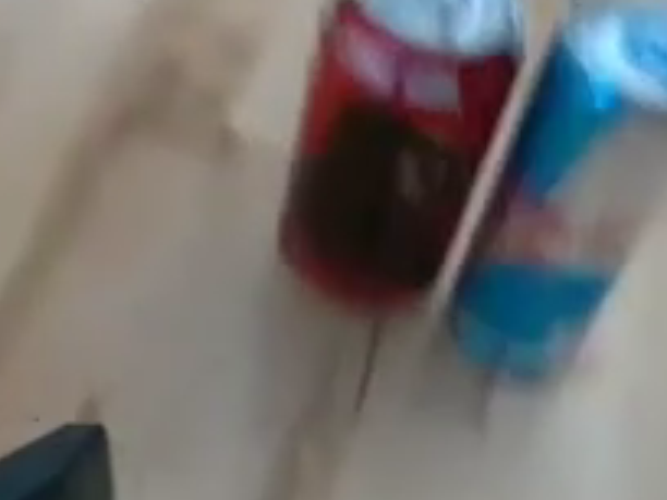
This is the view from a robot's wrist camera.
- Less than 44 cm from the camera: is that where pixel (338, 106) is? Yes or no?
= yes
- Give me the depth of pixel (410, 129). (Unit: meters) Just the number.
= 0.325
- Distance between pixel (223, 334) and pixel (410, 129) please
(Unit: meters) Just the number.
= 0.104
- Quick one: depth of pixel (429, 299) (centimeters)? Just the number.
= 40.3
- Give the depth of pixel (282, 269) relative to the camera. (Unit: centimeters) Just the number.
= 40.0
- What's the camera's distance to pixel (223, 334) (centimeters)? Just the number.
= 37.5
